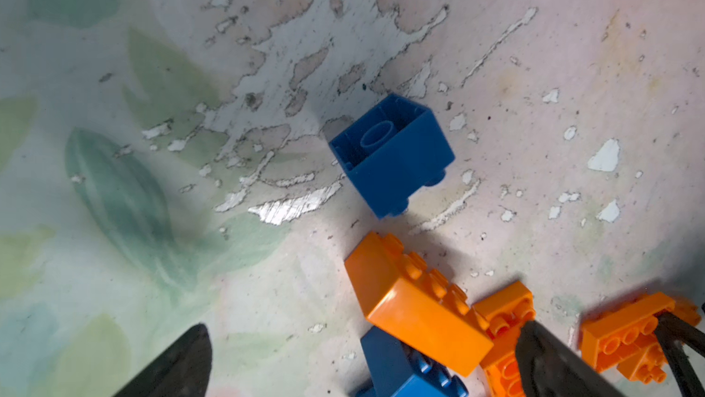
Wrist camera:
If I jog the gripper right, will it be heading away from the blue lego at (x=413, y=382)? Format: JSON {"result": false}
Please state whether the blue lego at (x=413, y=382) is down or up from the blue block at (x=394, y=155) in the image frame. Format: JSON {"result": "down"}
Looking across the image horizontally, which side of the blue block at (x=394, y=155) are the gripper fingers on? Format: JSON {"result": "left"}
